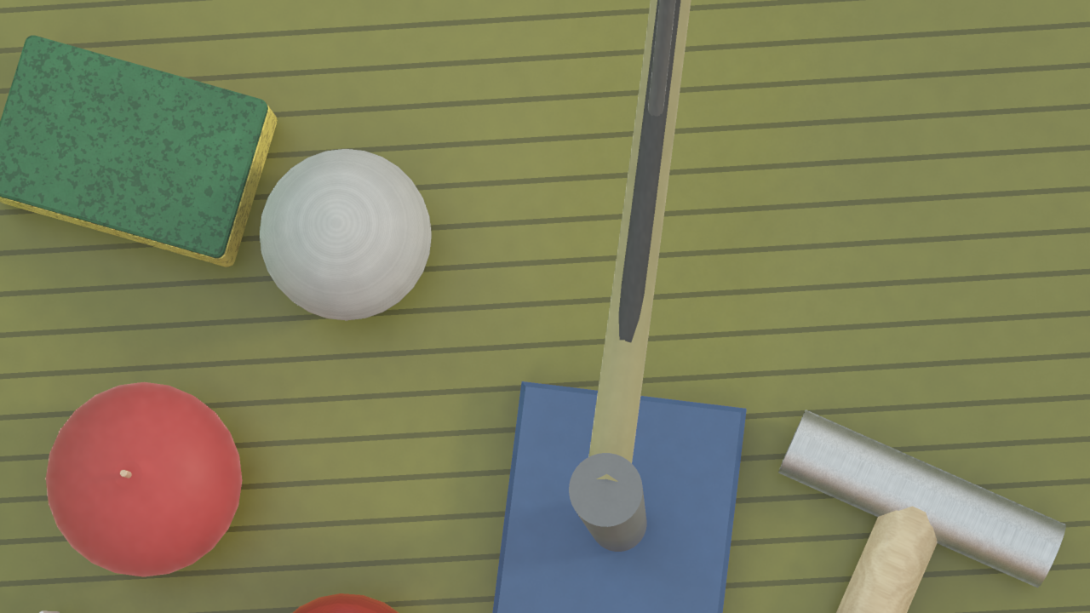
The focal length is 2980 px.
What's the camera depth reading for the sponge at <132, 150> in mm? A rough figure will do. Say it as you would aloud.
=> One thousand one hundred sixty-nine millimetres.
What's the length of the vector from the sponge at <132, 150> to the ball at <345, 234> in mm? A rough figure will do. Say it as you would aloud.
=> One hundred one millimetres.
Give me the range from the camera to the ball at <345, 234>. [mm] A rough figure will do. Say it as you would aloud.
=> One thousand one hundred twenty-nine millimetres.
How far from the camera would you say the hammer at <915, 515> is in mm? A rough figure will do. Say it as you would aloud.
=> One thousand one hundred fifty millimetres.
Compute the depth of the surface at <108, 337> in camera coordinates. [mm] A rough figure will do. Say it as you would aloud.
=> One thousand one hundred ninety-six millimetres.
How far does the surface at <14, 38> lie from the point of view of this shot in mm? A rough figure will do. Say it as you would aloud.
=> One thousand two hundred eleven millimetres.
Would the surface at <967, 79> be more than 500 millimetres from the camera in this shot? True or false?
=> True.
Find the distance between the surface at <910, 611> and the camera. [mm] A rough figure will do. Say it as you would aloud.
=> One thousand one hundred seventy-one millimetres.
